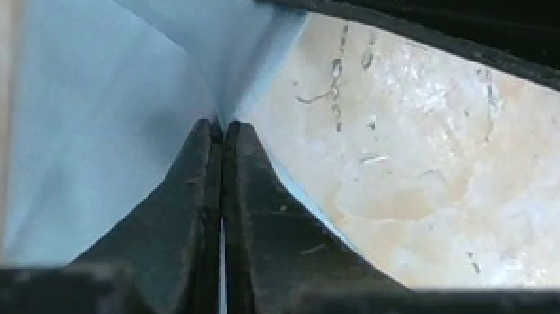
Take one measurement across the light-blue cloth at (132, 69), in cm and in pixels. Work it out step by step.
True size ≈ 5.6 cm
Opposite edges: (17, 62), (270, 78)
Apparent size = √((270 − 17)² + (78 − 62)²) = 254 px
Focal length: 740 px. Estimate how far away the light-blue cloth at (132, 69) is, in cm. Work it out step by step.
Distance from the camera = focal length × true size / apparent size = 740 × 5.6 / 254 = 16.3 cm
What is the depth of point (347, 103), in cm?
17.8
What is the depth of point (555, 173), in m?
0.19
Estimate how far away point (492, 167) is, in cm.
18.6
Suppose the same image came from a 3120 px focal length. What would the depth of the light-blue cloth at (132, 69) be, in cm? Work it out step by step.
Distance from the camera = focal length × true size / apparent size = 3120 × 5.6 / 254 = 68.8 cm
